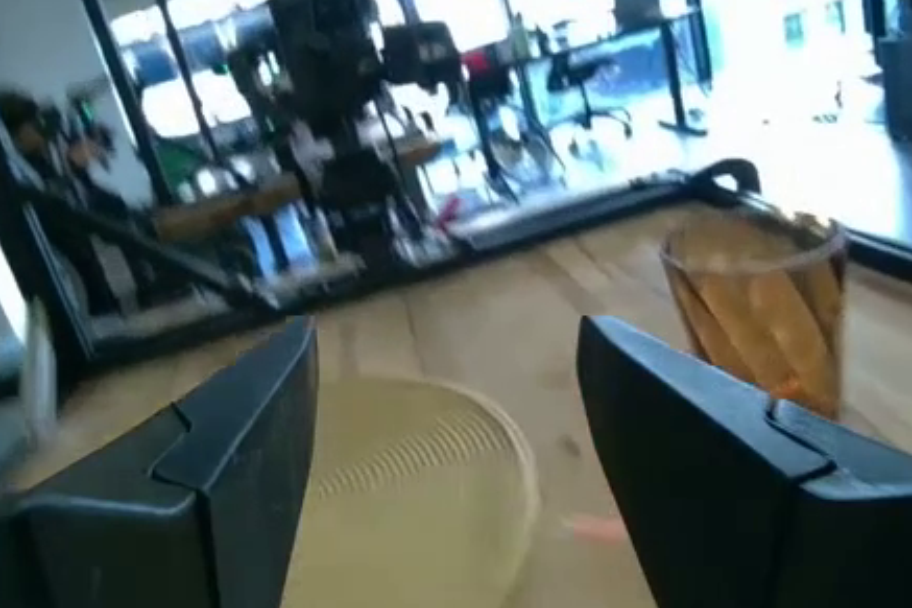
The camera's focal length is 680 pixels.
Prompt: Can you confirm the amber cup lies to the right of the end effector? True or false?
Response: true

Prompt: Project the fingertip-to-amber cup vector onto the approach axis: how long is it in centimeters? Round it. Say it as you would aloud.
Response: twenty centimetres

